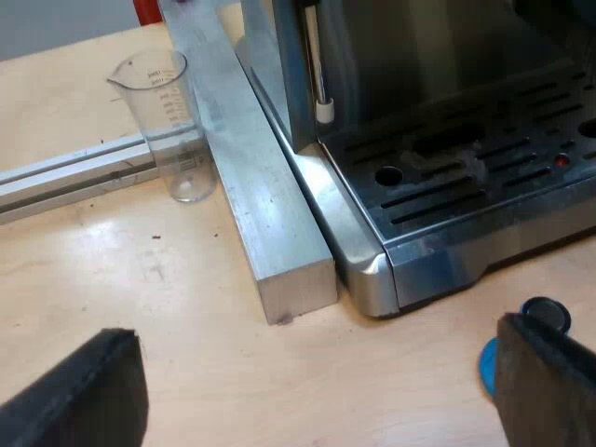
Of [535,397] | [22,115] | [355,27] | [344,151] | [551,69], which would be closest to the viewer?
[535,397]

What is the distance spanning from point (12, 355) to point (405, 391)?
0.27 m

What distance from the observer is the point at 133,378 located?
113mm

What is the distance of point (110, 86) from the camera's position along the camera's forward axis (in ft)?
1.95

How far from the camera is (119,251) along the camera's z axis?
44.3 cm

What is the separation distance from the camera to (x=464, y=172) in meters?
0.38

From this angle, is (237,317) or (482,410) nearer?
(482,410)

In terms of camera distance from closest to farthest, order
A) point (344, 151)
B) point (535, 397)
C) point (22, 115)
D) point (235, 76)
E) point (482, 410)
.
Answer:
1. point (535, 397)
2. point (482, 410)
3. point (344, 151)
4. point (235, 76)
5. point (22, 115)

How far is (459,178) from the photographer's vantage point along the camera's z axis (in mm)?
379

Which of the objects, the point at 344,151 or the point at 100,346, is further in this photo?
the point at 344,151

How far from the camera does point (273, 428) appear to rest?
1.108ft

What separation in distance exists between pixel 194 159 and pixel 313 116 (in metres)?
0.10

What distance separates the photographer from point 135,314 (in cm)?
40.3

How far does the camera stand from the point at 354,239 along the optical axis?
0.36 m

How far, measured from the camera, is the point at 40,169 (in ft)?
1.56

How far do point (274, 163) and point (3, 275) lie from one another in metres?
0.23

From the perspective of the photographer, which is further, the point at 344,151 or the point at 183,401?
the point at 344,151

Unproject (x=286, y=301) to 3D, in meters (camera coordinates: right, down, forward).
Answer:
(-0.013, 0.042, 0.371)

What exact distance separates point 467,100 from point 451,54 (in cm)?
4.0

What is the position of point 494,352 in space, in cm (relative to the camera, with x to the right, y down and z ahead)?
(11.3, 6.9, 33.9)

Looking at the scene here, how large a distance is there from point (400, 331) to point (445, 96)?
185 mm

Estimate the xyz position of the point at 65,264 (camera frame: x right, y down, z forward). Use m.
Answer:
(-0.186, 0.021, 0.441)

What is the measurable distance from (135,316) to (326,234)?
0.15 metres
